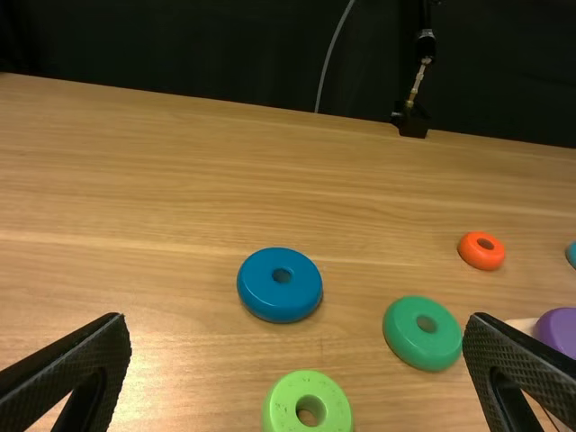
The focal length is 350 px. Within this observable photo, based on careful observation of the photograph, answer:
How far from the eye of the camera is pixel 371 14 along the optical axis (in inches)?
23.88

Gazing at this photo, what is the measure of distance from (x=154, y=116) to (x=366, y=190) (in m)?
0.311

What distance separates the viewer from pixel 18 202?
12.39 inches

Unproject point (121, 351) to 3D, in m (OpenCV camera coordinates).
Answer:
(-0.038, 0.030, 0.077)

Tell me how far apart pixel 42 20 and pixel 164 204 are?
502mm

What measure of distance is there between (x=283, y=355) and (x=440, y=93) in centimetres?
65.1

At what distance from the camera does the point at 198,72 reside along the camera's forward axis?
0.653 meters

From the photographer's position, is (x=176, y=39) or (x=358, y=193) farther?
(x=176, y=39)

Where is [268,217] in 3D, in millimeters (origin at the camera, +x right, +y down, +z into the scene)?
(-23, 3, 357)

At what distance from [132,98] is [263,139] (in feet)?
0.704

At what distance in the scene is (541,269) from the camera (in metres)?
0.362

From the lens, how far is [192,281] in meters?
0.278

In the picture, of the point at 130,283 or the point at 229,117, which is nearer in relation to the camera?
the point at 130,283

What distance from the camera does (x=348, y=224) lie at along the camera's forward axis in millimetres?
370

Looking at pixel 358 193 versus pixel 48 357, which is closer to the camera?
pixel 48 357

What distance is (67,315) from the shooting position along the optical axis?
9.35 inches

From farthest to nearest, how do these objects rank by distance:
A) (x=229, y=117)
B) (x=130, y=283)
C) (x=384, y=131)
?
1. (x=384, y=131)
2. (x=229, y=117)
3. (x=130, y=283)

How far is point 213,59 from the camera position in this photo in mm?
642

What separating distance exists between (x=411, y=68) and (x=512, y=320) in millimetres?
529

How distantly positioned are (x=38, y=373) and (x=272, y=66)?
0.664m

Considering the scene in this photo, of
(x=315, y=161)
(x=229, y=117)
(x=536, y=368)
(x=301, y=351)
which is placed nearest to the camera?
(x=536, y=368)

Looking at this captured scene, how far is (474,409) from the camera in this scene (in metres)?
0.231

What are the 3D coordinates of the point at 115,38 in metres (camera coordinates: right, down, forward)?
(-0.307, -0.309, 0.611)
